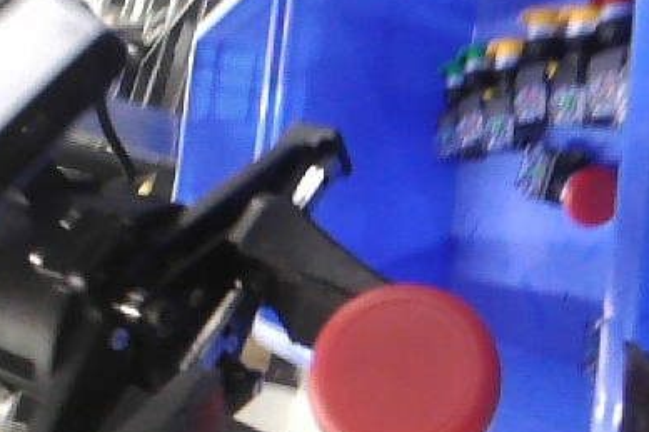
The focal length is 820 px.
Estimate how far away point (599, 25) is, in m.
0.497
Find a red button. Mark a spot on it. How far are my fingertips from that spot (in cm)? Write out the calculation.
Where the fingertips would meet: at (426, 423), depth ≈ 11.7 cm
Red button: at (404, 374), depth ≈ 16.1 cm
Forward = object depth - fingertip depth = 16.1 - 11.7 = 4.4 cm
Right of the fingertips ≈ -0.3 cm
Down from the fingertips ≈ 0.3 cm
Total distance = √(forward² + right² + down²) = √(4.4² + (-0.3)² + 0.3²) = 4.4 cm
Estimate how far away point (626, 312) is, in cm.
24.0
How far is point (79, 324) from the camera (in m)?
0.205
